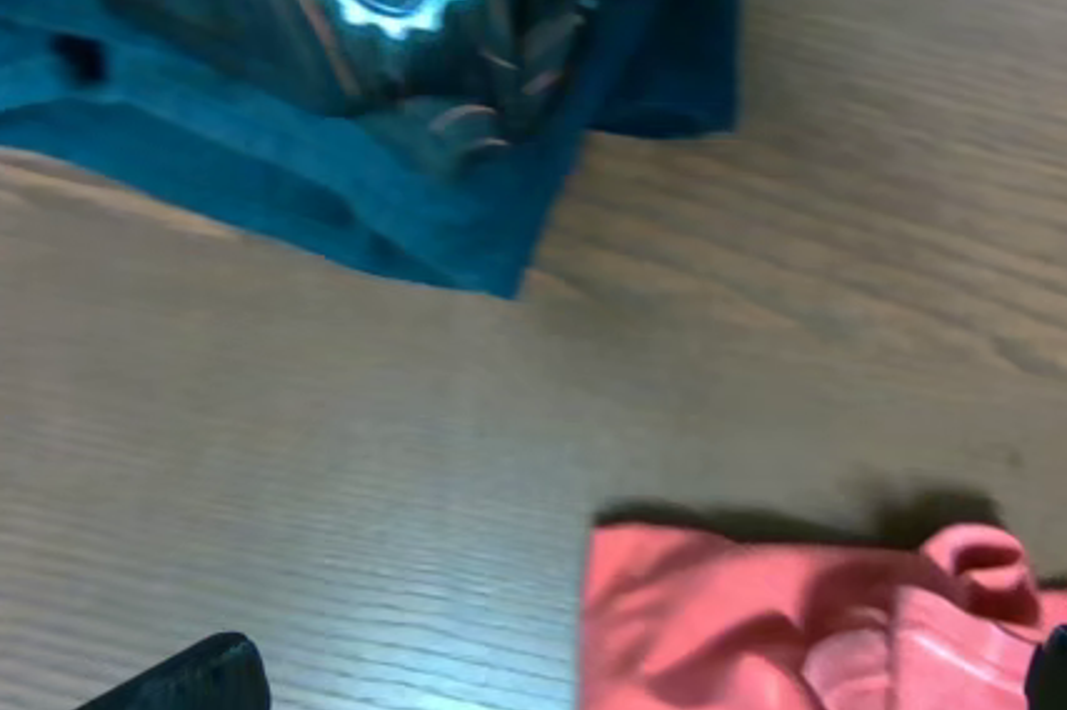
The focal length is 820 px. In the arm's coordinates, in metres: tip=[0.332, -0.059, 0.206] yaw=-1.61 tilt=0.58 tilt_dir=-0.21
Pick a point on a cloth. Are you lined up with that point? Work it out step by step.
Cloth: pixel (803, 706)
Where the gripper would land: (583, 537)
Error right in the image ≈ 0.069 m
Error up in the image ≈ -0.048 m
Image right, in the arm's axes = (cos(yaw), sin(yaw)) = (cos(-1.61), sin(-1.61)) = (-0.039, -0.999)
Image up, in the arm's axes = (-sin(yaw), cos(yaw)) = (0.999, -0.039)
Move = error right × image right + error up × image up = 0.069 × (-0.039, -0.999) + (-0.048) × (0.999, -0.039) = (-0.051, -0.067) m
Target = tip + move = (0.332, -0.059) + (-0.051, -0.067) = (0.281, -0.126) m
Distance to move = √((-0.051)² + (-0.067)²) = 0.084 m
Lined up (within 0.02 m)? 0.084 ≥ 0.02, so no
